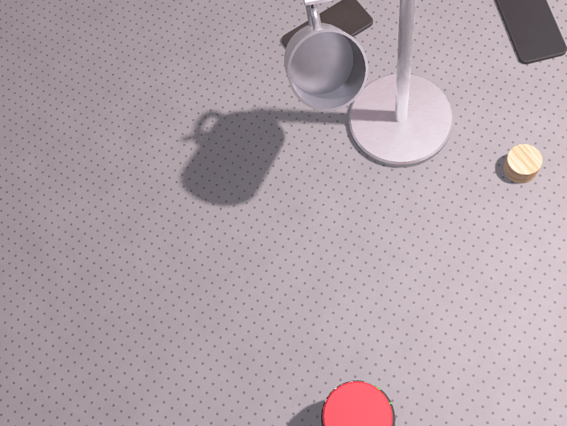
measured depth of the mug at pixel x=324, y=64:
0.862 m
more distant: the cylinder at pixel x=522, y=163 or the point at x=363, y=55:
The cylinder at pixel x=522, y=163
the point at x=348, y=6 depth estimate:
1.125 m
depth at the point at x=522, y=52:
1.052 m
depth reading for the point at x=415, y=140:
1.015 m
range to the point at x=509, y=1:
1.089 m
